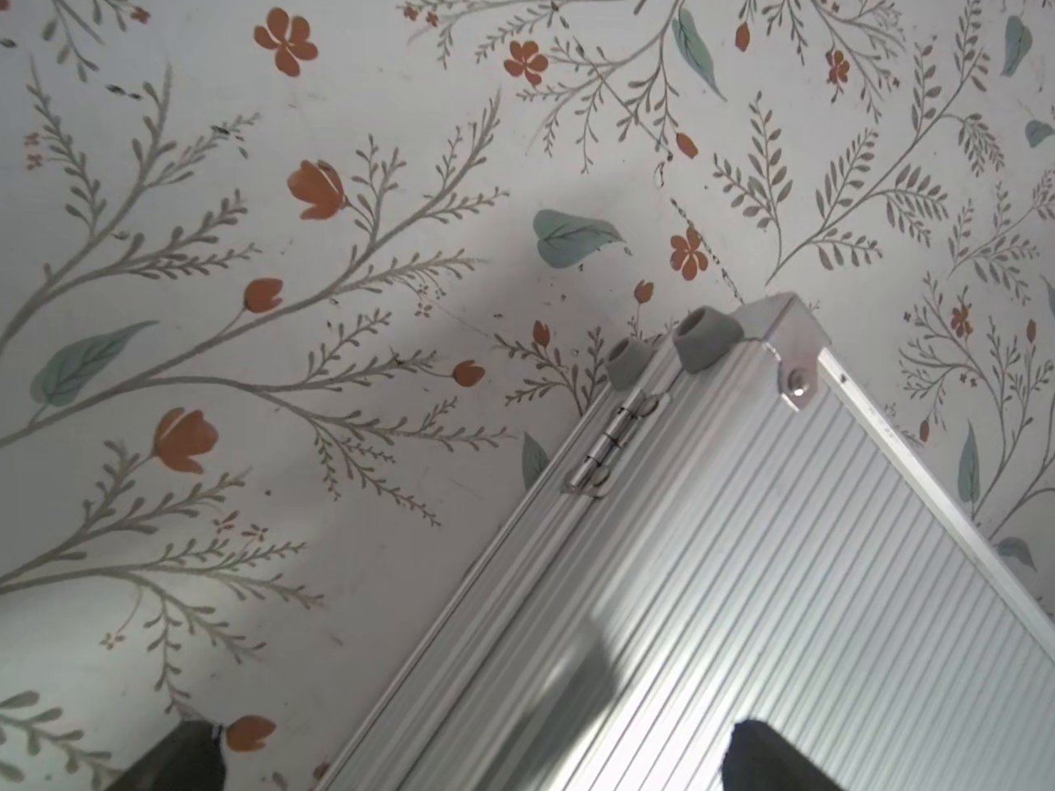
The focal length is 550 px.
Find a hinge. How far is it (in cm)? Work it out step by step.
Position in the image: (593, 471)
Edge pixels: (578, 491), (647, 394)
Size in the image = sqrt((647 - 578)**2 + (491 - 394)**2) = 119 px
Physical size ~ 3.0 cm
Depth = focal length * physical size / size in the image = 550 * 3.0 / 119 = 13.9 cm
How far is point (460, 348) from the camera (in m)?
0.174
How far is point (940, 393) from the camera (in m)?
0.241
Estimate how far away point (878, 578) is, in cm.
13.3
